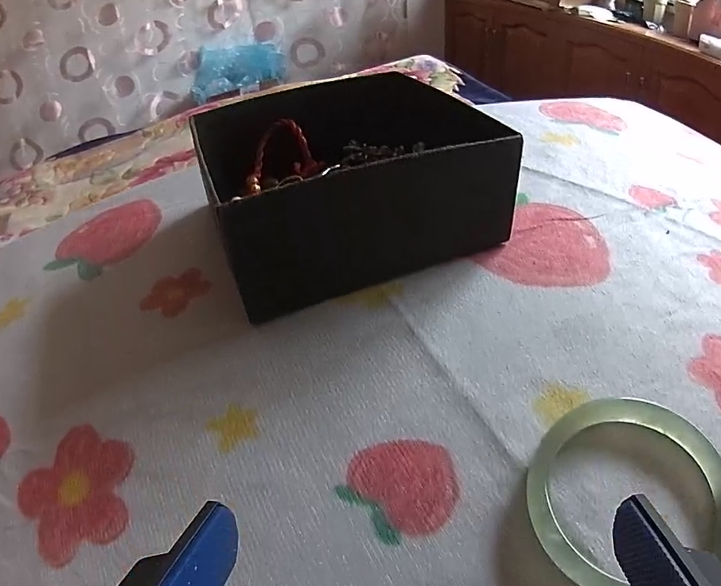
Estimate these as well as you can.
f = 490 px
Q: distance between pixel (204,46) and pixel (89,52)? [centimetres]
48.5
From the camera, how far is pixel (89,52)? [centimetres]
157.3
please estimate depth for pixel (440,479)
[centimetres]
13.9
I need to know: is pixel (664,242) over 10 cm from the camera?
yes
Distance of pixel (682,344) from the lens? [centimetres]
17.1
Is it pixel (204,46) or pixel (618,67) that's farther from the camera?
pixel (204,46)
